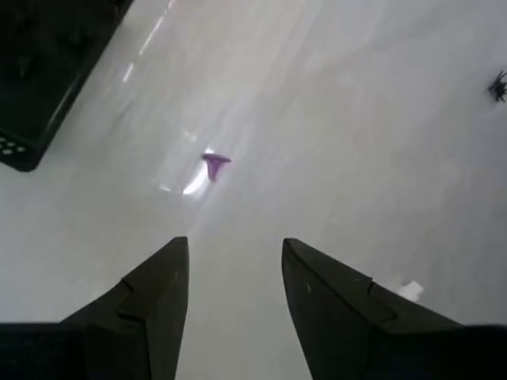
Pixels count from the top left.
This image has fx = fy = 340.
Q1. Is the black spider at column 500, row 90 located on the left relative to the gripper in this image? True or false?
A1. false

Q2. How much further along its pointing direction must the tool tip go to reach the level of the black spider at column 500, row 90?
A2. 11.4 in or so.

